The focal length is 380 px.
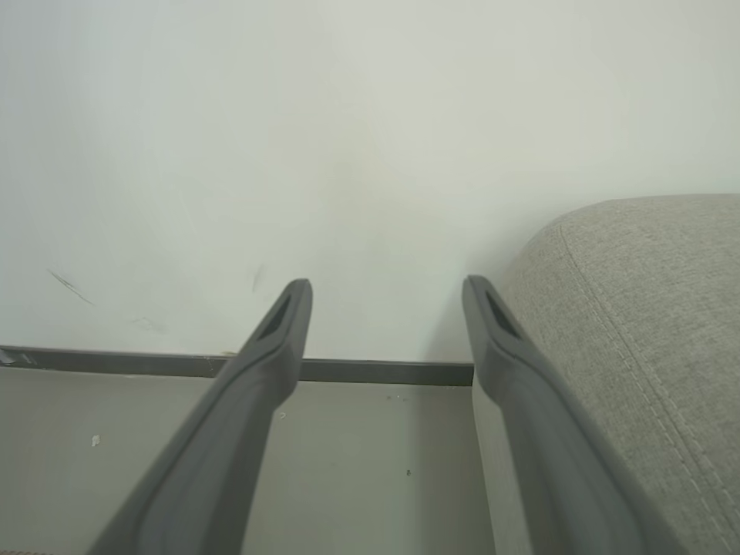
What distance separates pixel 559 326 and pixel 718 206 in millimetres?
144

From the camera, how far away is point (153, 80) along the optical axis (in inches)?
12.34

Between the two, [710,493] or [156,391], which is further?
[156,391]

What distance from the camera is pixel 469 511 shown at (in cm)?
42.0

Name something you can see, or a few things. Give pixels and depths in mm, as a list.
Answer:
- pale wall (182, 138): 344 mm
- seat (705, 324): 173 mm

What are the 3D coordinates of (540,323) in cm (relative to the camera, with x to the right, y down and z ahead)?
(11.0, 2.9, 24.8)

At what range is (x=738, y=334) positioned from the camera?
0.163 metres

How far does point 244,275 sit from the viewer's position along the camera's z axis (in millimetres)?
443

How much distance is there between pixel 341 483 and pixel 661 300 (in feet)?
1.270

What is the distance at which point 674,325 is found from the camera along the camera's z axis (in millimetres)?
179

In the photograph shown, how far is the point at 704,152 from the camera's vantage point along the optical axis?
312 millimetres

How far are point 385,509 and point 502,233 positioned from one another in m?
0.325

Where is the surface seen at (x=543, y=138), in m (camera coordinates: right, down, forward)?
(0.145, -0.116, 0.317)

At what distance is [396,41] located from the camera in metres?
0.282

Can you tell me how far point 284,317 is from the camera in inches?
3.59

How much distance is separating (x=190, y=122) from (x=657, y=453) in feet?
1.281

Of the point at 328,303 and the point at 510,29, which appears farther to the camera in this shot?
the point at 328,303

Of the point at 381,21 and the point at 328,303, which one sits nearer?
the point at 381,21
